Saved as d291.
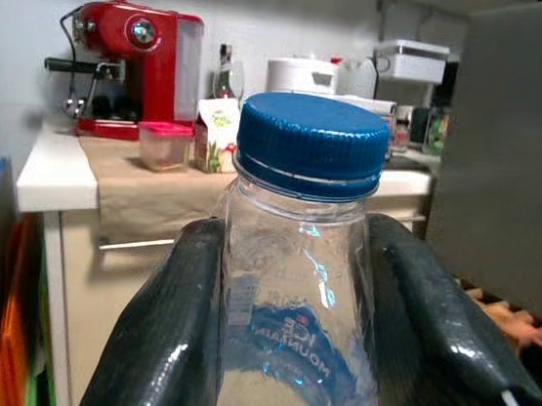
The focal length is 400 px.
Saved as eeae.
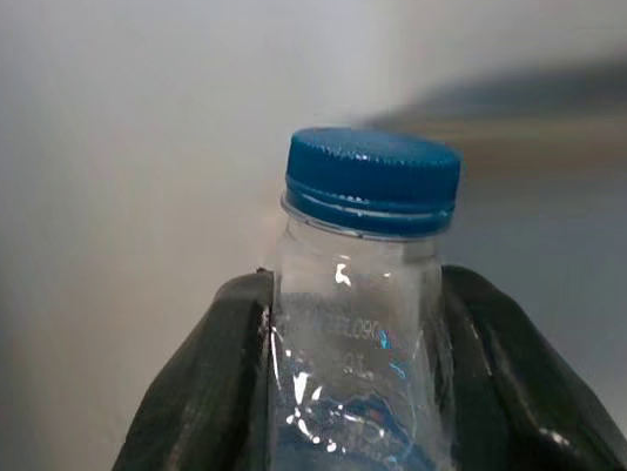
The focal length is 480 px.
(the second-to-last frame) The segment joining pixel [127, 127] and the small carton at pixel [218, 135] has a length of 296 mm.
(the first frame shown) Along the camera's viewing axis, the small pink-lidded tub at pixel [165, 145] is 573 mm out.
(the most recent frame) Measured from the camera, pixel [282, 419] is 79 mm away.
